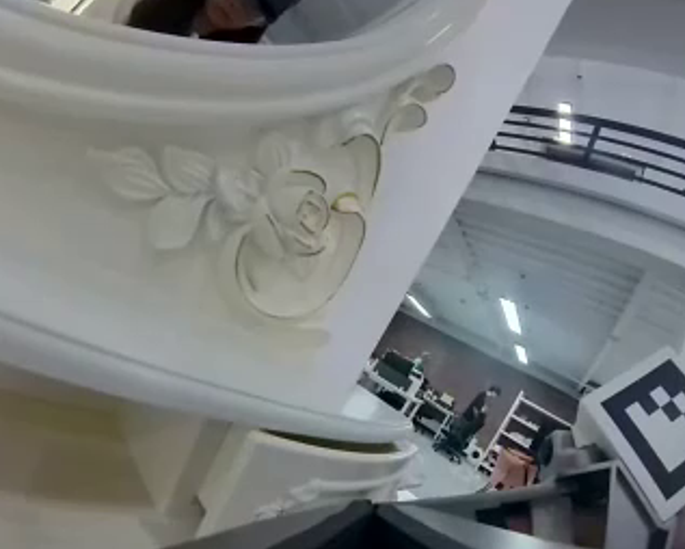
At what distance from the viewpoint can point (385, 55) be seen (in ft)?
0.844

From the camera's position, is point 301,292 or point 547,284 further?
point 547,284

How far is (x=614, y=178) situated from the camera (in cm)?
195.4

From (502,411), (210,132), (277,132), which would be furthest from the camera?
(502,411)

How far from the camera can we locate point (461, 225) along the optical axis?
3.346 metres

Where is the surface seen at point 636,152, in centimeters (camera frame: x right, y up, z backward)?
(244.6, 118.7, -219.7)

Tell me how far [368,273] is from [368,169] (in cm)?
12.8

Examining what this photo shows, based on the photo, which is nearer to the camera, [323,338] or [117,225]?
[117,225]

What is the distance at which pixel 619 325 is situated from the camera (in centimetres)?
260.1

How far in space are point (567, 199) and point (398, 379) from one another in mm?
3627

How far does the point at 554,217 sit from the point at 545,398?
117.92 inches

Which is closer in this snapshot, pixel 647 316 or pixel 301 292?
pixel 301 292

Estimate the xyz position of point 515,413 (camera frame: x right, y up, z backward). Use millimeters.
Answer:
(2462, -1905, -3942)

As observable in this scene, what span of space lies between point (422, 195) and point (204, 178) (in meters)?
0.290

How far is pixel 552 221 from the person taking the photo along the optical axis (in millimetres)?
2182

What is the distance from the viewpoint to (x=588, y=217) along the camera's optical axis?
2.000m

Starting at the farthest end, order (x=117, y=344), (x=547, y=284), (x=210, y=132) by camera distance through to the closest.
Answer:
1. (x=547, y=284)
2. (x=210, y=132)
3. (x=117, y=344)

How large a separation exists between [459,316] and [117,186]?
488.4cm

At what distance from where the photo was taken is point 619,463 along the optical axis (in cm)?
9.0

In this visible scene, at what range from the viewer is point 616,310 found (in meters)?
2.567

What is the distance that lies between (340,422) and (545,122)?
3.666 m

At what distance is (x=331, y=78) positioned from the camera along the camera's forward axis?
0.232 meters

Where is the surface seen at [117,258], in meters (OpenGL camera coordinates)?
(-0.135, 0.015, -0.181)
